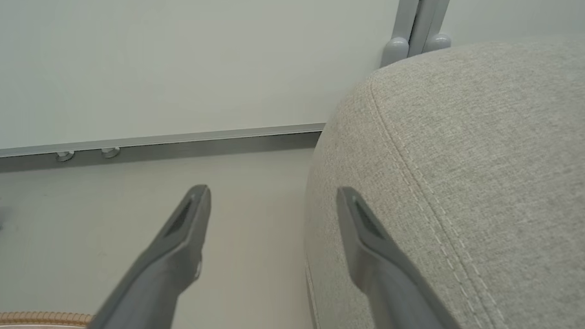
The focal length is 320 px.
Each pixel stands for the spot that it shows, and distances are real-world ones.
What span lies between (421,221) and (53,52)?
1.805ft

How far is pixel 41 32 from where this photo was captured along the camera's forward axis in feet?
1.388

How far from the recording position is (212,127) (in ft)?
1.914

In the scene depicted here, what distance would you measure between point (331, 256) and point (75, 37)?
1.567 feet

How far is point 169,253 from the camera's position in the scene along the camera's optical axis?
76 millimetres

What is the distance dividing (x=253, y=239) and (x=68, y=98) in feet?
1.295

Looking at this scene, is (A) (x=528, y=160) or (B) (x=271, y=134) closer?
(A) (x=528, y=160)

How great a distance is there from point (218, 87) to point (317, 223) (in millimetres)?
346

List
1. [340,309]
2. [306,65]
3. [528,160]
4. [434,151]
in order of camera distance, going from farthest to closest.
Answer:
[306,65], [340,309], [434,151], [528,160]

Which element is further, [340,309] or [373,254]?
[340,309]

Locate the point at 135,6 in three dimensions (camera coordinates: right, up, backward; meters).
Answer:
(-0.218, 0.222, -0.422)

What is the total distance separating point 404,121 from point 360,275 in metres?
0.147

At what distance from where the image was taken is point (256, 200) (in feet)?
1.873

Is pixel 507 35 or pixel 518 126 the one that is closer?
pixel 518 126

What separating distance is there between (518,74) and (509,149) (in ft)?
0.235

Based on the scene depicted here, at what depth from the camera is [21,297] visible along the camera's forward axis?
1.421 ft

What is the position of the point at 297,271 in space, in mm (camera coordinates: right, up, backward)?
(8, -161, -476)

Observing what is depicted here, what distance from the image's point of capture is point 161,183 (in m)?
0.597

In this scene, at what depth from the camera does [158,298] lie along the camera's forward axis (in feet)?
0.220

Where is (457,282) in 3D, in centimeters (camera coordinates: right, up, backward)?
(7.2, -5.1, -14.3)

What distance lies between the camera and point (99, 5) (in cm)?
41.3

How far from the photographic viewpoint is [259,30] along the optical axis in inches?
18.57

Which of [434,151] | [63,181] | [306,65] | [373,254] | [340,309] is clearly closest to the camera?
[373,254]
